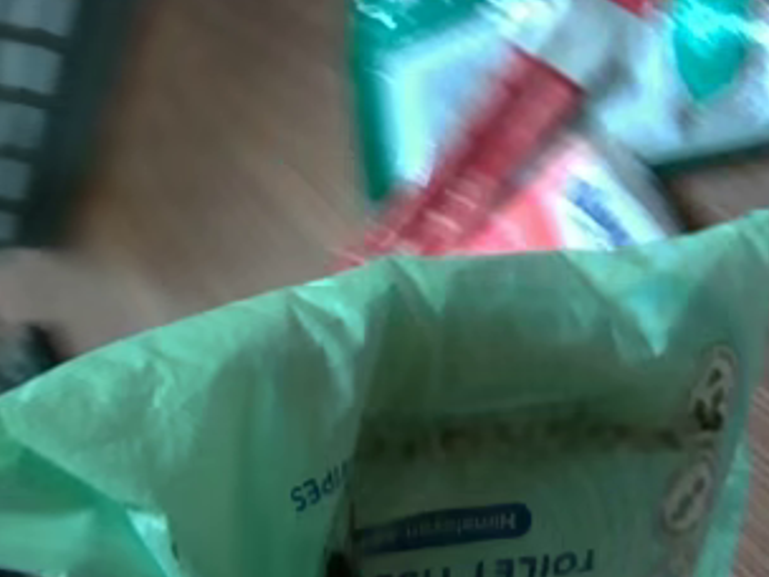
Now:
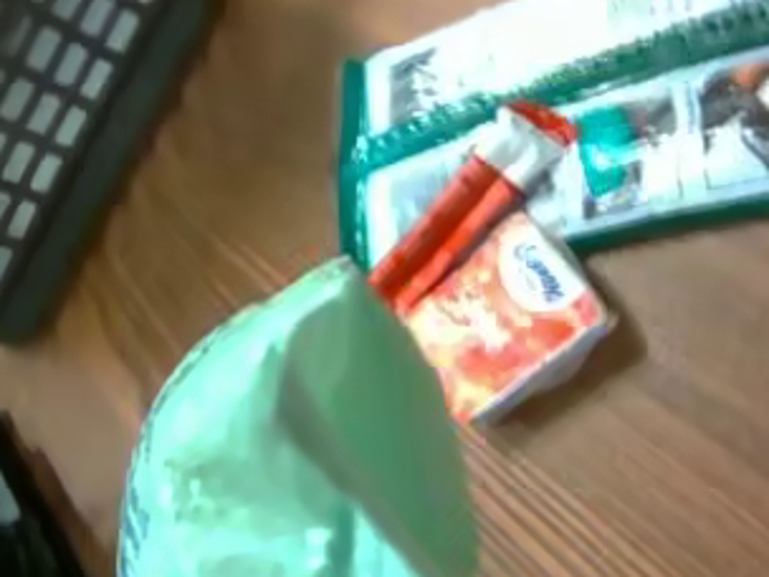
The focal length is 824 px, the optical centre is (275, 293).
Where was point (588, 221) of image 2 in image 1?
[683, 133]
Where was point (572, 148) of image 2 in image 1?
[661, 24]
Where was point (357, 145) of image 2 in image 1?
[370, 10]
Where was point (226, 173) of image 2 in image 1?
[235, 49]
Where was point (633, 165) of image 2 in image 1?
[753, 51]
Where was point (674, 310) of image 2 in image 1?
out of view
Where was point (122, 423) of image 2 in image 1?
hidden
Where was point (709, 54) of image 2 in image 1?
out of view
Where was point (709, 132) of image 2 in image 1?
out of view
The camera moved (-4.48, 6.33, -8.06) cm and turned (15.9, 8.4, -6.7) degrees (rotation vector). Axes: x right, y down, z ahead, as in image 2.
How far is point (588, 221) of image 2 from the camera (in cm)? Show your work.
In image 1: (683, 133)
Lens distortion: small
With the camera's turn undone = (683, 133) rotated by (-15.9, -8.4, 6.7) degrees = (541, 405)
Shift in y = 405 - 221 = 184 px
Pixels from centre = 405 - 293 = 112 px
Depth = (focal length * move down - pixels from centre * move ahead) / shift = (824 * 6.33 - 112 * (-8.06)) / 184 = (5215.92 - (-902.72)) / 184 = 6118.64 / 184 = 33.3 cm
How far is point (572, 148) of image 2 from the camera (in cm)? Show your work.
In image 1: (661, 24)
Lens distortion: small
With the camera's turn undone = (661, 24) rotated by (-15.9, -8.4, 6.7) degrees = (522, 304)
Shift in y = 304 - 148 = 156 px
Pixels from centre = 304 - 293 = 11 px
Depth = (focal length * move down - pixels from centre * move ahead) / shift = (824 * 6.33 - 11 * (-8.06)) / 156 = (5215.92 - (-88.66)) / 156 = 5304.58 / 156 = 34.0 cm
